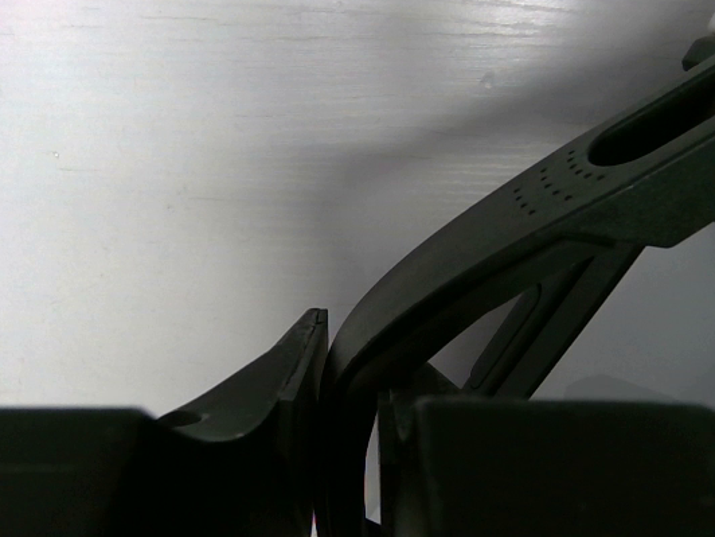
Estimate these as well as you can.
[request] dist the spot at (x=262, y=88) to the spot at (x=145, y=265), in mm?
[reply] 82mm
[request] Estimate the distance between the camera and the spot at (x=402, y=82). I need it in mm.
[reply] 159mm
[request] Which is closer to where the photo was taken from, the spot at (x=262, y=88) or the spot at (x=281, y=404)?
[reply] the spot at (x=281, y=404)
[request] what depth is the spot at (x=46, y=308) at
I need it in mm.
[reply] 211mm
